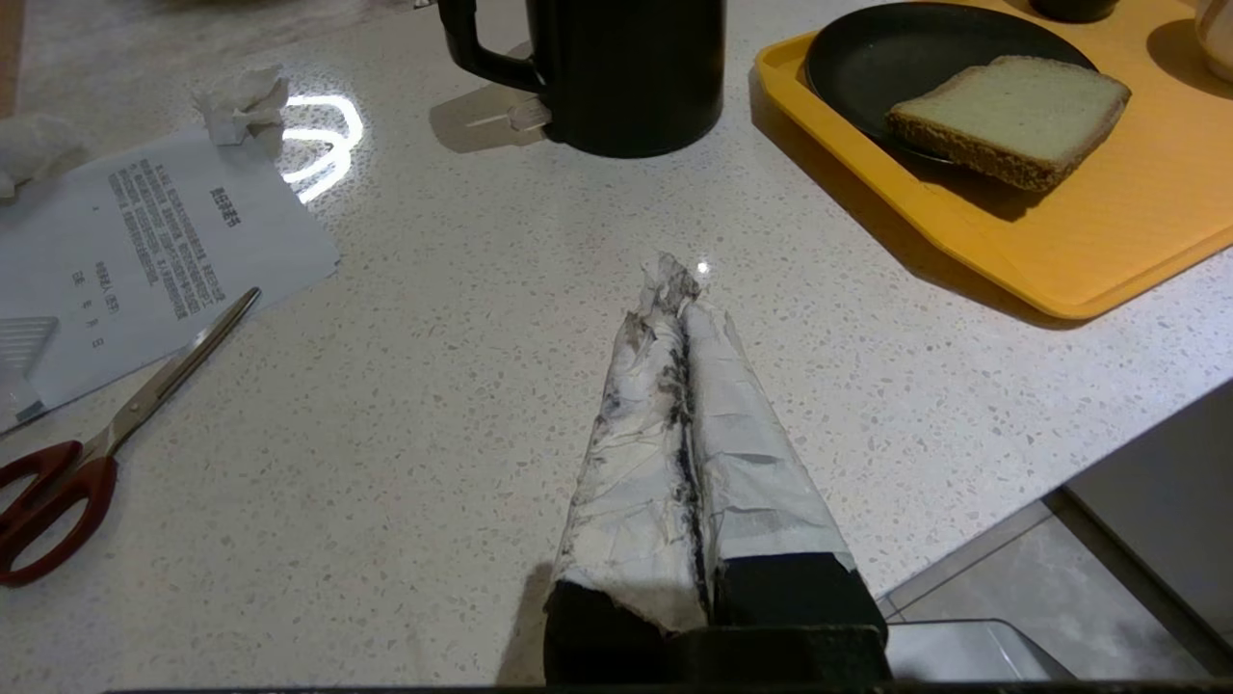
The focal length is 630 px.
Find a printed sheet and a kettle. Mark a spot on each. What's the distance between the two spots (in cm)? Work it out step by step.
Printed sheet: at (154, 251), depth ≈ 43.9 cm
Kettle: at (625, 71), depth ≈ 40.3 cm
Gap across the image ≈ 34.5 cm
Depth gap = 43.9 - 40.3 = 3.6 cm
Distance = √(gap across the image² + depth gap²) = √(34.5² + 3.6²) = 34.7 cm
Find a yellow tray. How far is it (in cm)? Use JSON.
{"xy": [1060, 259], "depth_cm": 37.3}
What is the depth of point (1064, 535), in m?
1.13
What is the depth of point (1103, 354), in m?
0.33
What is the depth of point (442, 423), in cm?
33.3
